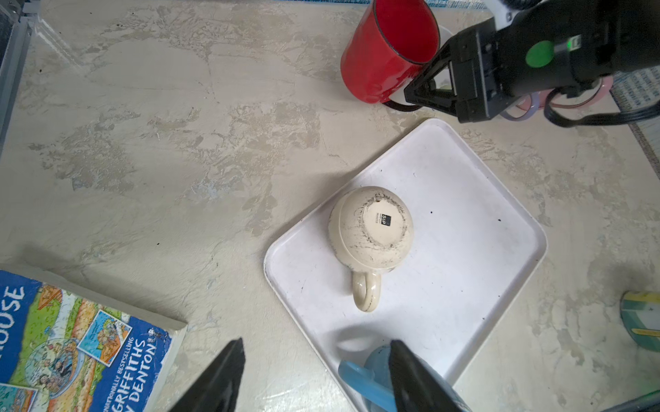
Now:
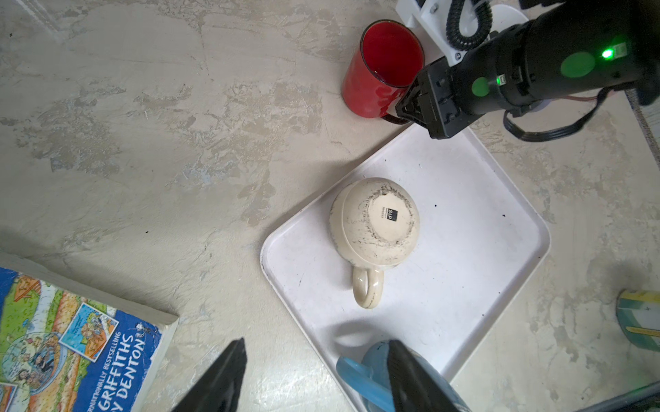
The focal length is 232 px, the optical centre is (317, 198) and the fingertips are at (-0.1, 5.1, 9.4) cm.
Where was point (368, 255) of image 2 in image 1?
[364, 259]
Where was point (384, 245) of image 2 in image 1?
[379, 248]
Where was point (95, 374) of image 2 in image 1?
[109, 378]
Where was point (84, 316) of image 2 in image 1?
[101, 323]
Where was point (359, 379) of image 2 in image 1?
[361, 381]
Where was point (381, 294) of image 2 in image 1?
[379, 296]
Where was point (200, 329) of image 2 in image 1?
[207, 335]
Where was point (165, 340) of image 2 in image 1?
[175, 346]
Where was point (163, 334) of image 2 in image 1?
[173, 339]
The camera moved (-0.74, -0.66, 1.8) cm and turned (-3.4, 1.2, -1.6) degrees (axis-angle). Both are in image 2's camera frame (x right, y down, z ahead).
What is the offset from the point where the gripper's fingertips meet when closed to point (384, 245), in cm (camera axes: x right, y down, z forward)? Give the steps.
In image 1: (379, 248)
Lens distortion: small
With the camera's turn undone = (379, 248) rotated by (3.4, -1.2, 1.6) degrees = (372, 235)
Disparity in x = 372 - 384 = -12 px
Pixels from centre = 372 - 317 = 55 px
Depth = (focal length * move right - pixels from centre * move ahead) / disparity = (232 * (-0.74) - 55 * 1.8) / (-12) = (-171.68 - 99) / (-12) = -270.68 / (-12) = 22.6 cm
Right of the camera ~ 6.6 cm
Down from the camera ~ 4.3 cm
Offset = (right, down, depth) - fingertips = (6.6, 4.3, 22.6) - (-0.1, 5.1, 9.4) = (6.7, -0.8, 13.2) cm
Between the fingers? no
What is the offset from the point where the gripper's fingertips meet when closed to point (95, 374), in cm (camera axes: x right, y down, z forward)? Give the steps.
In image 1: (109, 378)
Lens distortion: small
With the camera's turn undone = (109, 378) rotated by (3.4, -1.2, 1.6) degrees = (104, 354)
Disparity in y = 354 - 374 = -20 px
Pixels from centre = 354 - 198 = 156 px
Depth = (focal length * move down - pixels from centre * move ahead) / disparity = (232 * (-0.66) - 156 * 1.8) / (-20) = (-153.12 - 280.8) / (-20) = -433.92 / (-20) = 21.7 cm
Right of the camera ~ -20.8 cm
Down from the camera ~ 15.5 cm
Offset = (right, down, depth) - fingertips = (-20.8, 15.5, 21.7) - (-0.1, 5.1, 9.4) = (-20.7, 10.4, 12.3) cm
Between the fingers? no
